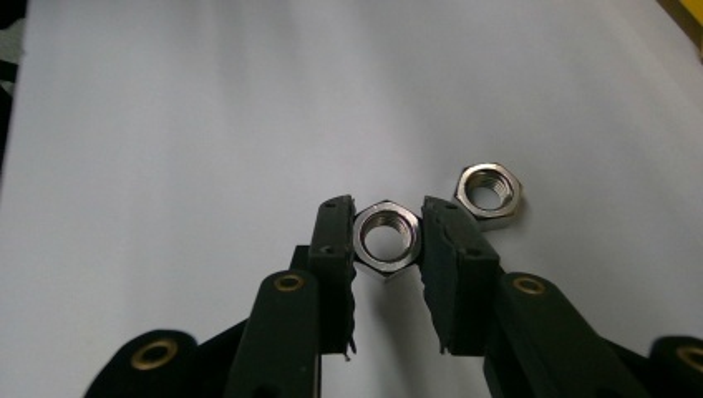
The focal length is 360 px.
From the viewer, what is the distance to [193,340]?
58 mm

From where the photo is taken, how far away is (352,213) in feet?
0.317

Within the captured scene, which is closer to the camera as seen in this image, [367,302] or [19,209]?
[367,302]

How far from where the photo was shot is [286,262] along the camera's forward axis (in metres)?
0.129

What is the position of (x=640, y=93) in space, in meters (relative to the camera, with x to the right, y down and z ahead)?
(0.113, -0.041, 0.140)

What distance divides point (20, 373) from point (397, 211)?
141 mm

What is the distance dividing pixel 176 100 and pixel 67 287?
0.088 m

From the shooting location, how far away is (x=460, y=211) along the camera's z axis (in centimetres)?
8.9

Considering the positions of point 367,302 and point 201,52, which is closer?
point 367,302

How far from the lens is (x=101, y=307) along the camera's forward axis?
0.130 m

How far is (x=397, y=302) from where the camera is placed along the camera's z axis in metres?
0.119

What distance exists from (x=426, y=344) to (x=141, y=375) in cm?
8.5

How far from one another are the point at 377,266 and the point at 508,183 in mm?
58

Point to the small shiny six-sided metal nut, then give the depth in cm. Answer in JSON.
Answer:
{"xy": [385, 237], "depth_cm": 11.2}

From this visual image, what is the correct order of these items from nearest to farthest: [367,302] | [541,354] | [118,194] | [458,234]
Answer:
[541,354], [458,234], [367,302], [118,194]

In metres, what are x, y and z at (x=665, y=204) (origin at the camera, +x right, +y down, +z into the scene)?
(0.107, 0.002, 0.122)

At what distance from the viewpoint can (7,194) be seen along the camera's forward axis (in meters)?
0.152

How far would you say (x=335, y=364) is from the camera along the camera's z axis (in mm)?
114
